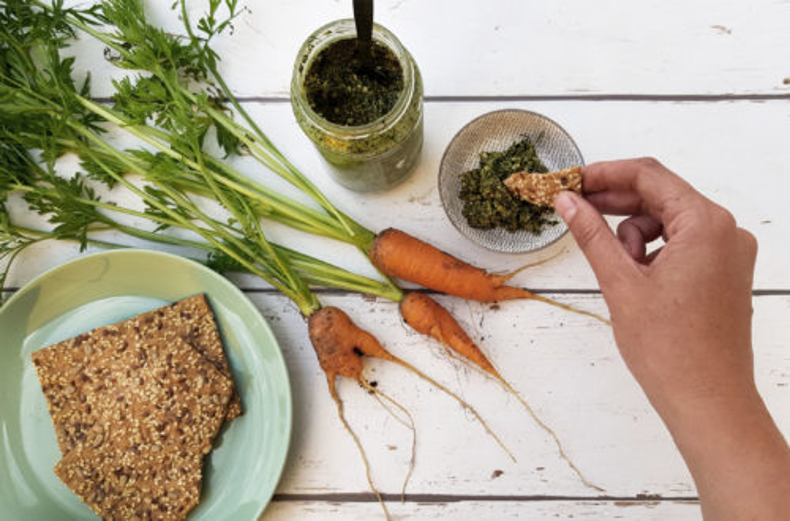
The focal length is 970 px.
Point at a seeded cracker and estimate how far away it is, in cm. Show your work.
Position in the image: (95, 381)
Endpoints: (45, 395), (212, 316)
Apparent size = √((212 − 45)² + (395 − 316)²) = 185 px
Actual size ≈ 11.4 cm
Depth = focal length × actual size / apparent size = 970 × 11.4 / 185 = 59.8 cm
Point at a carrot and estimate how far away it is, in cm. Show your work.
Position in the image: (447, 272)
Endpoints: (372, 247), (609, 322)
Apparent size = √((609 − 372)² + (322 − 247)²) = 249 px
Actual size ≈ 15.2 cm
Depth = focal length × actual size / apparent size = 970 × 15.2 / 249 = 59.2 cm
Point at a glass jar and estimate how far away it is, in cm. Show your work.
Position in the image: (372, 139)
Endpoints: (327, 24), (389, 187)
Apparent size = √((389 − 327)² + (187 − 24)²) = 174 px
Actual size ≈ 9.8 cm
Depth = focal length × actual size / apparent size = 970 × 9.8 / 174 = 54.6 cm
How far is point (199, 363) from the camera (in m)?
0.59
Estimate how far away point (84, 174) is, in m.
0.62
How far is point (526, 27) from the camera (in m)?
0.62
